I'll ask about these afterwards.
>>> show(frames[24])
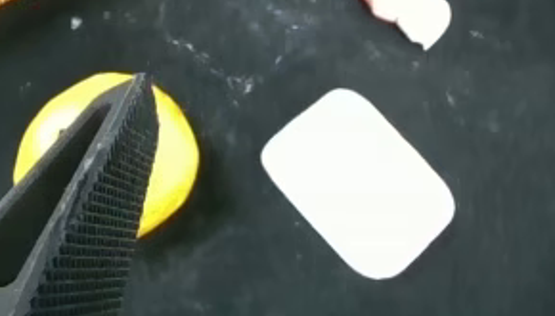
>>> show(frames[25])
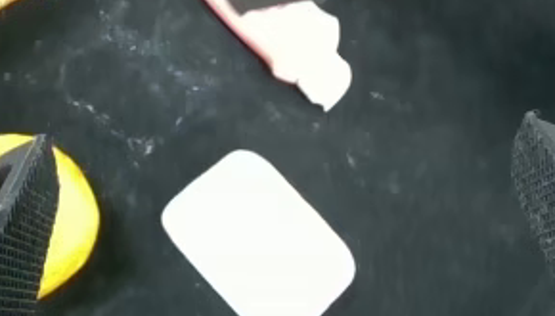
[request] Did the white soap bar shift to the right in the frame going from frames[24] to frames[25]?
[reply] no
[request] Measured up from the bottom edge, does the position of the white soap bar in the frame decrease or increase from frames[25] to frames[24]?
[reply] increase
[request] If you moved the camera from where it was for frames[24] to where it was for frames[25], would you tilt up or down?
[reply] up
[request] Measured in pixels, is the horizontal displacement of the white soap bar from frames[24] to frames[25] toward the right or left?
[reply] left
